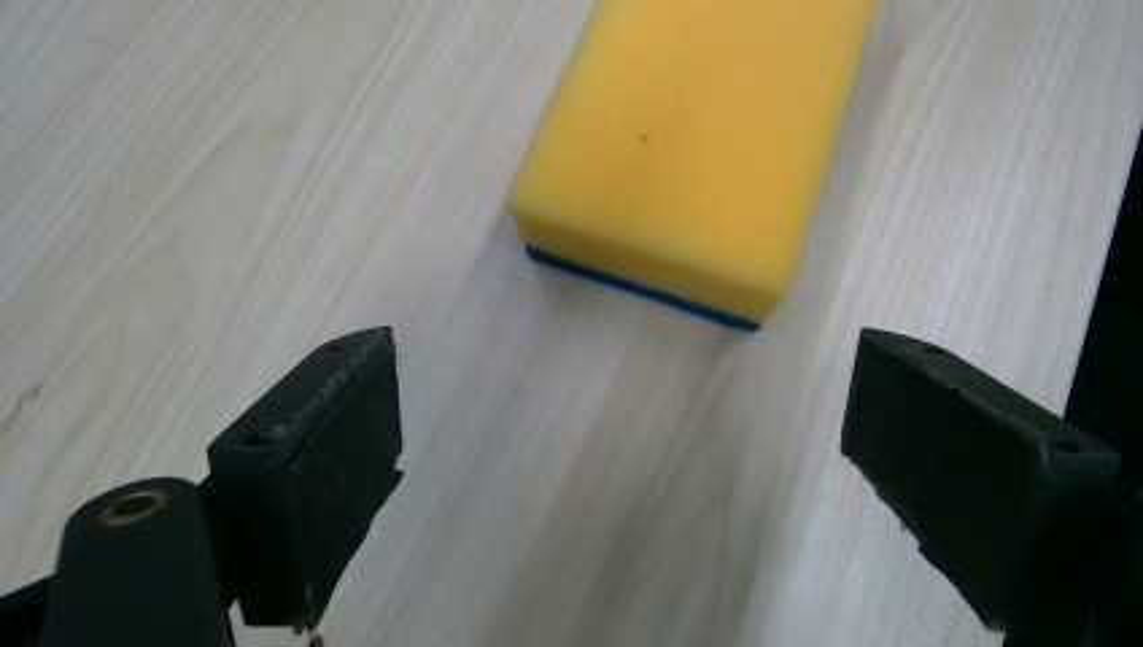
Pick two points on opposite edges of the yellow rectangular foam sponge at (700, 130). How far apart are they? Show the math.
True span ≈ 6.6 cm
Opposite edges: (563, 86), (822, 169)
Apparent span = √((822 - 563)² + (169 - 86)²) = 272 px
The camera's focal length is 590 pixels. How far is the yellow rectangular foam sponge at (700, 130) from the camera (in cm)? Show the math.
Distance from the camera = focal length · true span / apparent span = 590 · 6.6 / 272 = 14.3 cm
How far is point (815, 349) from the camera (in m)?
0.157
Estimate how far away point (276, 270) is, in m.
0.179
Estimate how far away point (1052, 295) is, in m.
0.155
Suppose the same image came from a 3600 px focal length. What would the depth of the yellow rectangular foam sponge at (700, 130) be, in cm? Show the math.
Distance from the camera = focal length · true span / apparent span = 3600 · 6.6 / 272 = 87.4 cm
